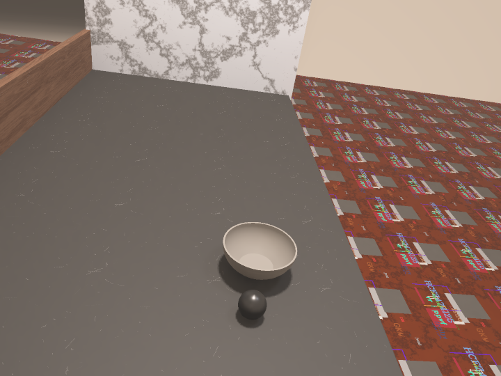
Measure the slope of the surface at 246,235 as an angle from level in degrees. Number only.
59
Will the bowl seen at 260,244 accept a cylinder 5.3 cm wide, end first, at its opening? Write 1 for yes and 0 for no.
1
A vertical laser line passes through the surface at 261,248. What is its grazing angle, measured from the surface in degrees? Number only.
50
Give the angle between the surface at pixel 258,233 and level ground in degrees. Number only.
63
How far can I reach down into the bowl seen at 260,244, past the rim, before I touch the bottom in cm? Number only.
4.3
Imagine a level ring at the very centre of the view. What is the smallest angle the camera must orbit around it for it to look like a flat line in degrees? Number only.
31
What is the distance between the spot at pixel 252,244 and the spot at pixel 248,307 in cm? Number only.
15.3
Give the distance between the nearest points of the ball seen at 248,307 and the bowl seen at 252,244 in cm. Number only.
2.4
